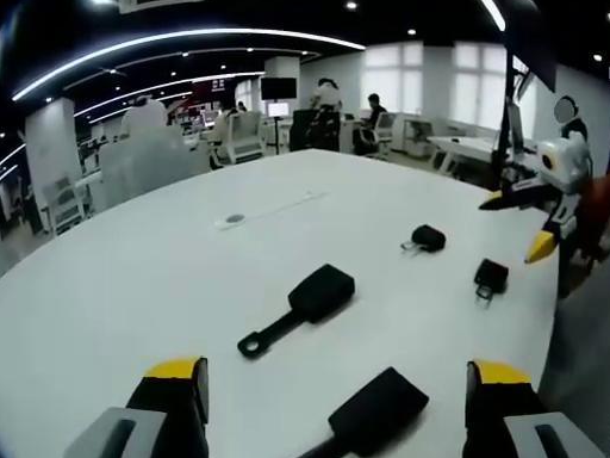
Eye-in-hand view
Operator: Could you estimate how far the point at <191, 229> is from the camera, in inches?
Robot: 21.1
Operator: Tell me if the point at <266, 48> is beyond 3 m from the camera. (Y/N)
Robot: Y
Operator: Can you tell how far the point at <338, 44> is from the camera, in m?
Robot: 4.593
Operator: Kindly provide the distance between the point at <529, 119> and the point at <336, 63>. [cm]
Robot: 445.1
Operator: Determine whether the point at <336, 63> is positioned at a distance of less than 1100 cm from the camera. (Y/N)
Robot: Y
